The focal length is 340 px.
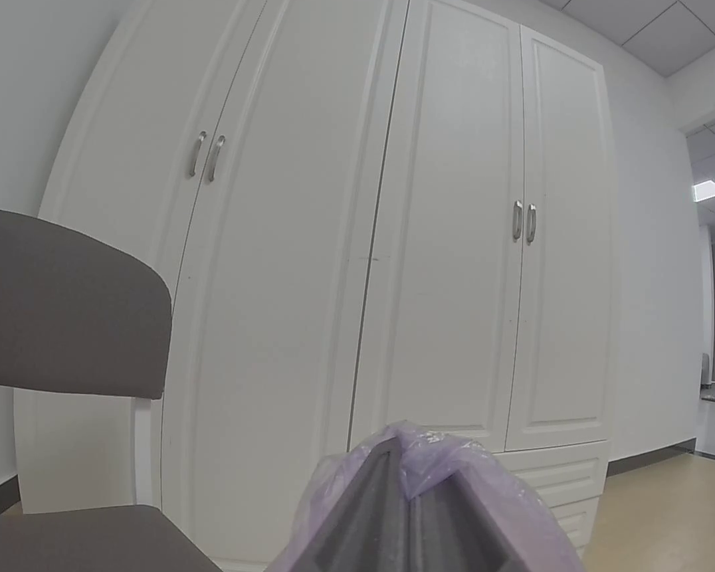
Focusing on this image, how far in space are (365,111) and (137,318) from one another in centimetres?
66.6

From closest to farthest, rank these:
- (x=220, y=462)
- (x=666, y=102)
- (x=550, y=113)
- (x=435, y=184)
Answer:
(x=220, y=462) < (x=435, y=184) < (x=550, y=113) < (x=666, y=102)

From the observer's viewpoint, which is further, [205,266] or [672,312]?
[672,312]

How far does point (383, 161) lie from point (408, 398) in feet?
1.814

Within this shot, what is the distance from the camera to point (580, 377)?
32.67 inches

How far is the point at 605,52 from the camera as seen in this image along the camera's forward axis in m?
1.723

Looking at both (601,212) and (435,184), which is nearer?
(435,184)

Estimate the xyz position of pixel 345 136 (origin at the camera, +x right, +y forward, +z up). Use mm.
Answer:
(-35, 775, 352)

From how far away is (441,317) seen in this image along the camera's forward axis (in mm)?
778

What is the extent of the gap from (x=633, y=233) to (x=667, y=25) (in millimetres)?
1631

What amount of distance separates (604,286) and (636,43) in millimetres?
2376

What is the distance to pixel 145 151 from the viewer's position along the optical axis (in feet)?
2.290

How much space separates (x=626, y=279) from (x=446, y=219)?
1.468m

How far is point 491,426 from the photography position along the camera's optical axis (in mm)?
777

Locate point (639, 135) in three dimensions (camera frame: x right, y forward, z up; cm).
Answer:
(184.6, 168.8, 99.6)

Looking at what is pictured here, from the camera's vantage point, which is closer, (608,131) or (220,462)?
(220,462)

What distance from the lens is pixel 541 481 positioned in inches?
30.59

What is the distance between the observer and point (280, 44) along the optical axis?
0.767 m

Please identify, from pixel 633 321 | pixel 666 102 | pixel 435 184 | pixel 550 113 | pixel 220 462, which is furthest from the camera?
pixel 666 102

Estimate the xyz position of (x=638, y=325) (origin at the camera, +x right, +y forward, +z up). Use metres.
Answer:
(1.564, 1.542, -0.246)

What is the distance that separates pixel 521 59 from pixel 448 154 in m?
0.494

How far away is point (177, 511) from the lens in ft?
2.130

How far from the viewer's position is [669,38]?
1480 millimetres
